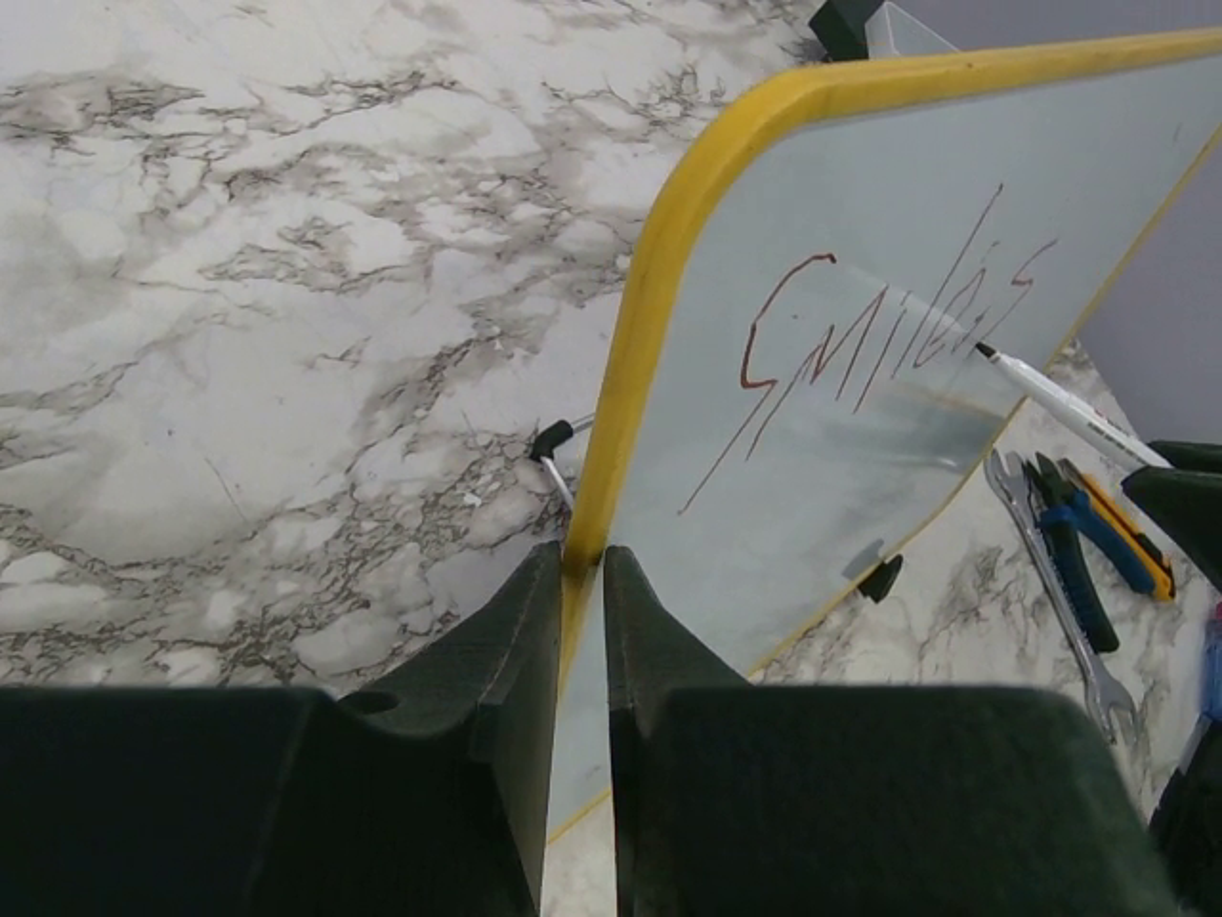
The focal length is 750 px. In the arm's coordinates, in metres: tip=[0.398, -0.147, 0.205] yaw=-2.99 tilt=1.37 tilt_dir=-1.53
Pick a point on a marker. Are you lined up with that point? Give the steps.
Marker: at (1121, 447)
Going straight down, the gripper lands at: (583, 562)
Offset right in the image ≈ 0.196 m
Offset up in the image ≈ 0.070 m
Image right, in the arm's axes = (cos(yaw), sin(yaw)) = (cos(-2.99), sin(-2.99)) = (-0.989, -0.151)
Image up, in the arm's axes = (-sin(yaw), cos(yaw)) = (0.151, -0.989)
Move = offset right * image right + offset up * image up = 0.196 * (-0.989, -0.151) + 0.070 * (0.151, -0.989) = (-0.183, -0.099) m
Goal = tip + move = (0.398, -0.147) + (-0.183, -0.099) = (0.215, -0.246) m
Length of the move = sqrt((-0.183)^2 + (-0.099)^2) = 0.208 m
Lined up (within 0.02 m)? 0.208 >= 0.02, so no
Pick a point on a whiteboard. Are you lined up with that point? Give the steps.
Whiteboard: at (825, 405)
Going straight down, the gripper lands at: (583, 562)
Offset right in the image ≈ 0.061 m
Offset up in the image ≈ 0.047 m
Image right, in the arm's axes = (cos(yaw), sin(yaw)) = (cos(-2.99), sin(-2.99)) = (-0.989, -0.151)
Image up, in the arm's axes = (-sin(yaw), cos(yaw)) = (0.151, -0.989)
Move = offset right * image right + offset up * image up = 0.061 * (-0.989, -0.151) + 0.047 * (0.151, -0.989) = (-0.053, -0.056) m
Goal = tip + move = (0.398, -0.147) + (-0.053, -0.056) = (0.345, -0.203) m
Length of the move = sqrt((-0.053)^2 + (-0.056)^2) = 0.077 m
Lined up (within 0.02 m)? 0.077 >= 0.02, so no
